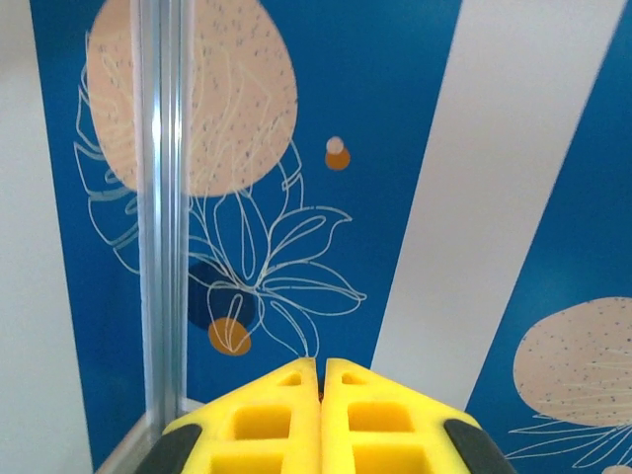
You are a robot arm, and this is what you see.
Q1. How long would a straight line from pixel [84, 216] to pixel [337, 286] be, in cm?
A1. approximately 26.8 cm

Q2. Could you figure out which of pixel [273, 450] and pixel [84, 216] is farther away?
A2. pixel [84, 216]

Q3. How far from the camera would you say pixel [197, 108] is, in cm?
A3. approximately 41.5 cm

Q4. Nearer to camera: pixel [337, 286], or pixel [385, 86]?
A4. pixel [385, 86]

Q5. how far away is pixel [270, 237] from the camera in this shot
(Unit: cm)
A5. approximately 45.0 cm

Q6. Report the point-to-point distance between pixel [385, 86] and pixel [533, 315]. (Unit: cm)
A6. approximately 28.4 cm

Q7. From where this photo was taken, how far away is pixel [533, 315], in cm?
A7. approximately 41.1 cm

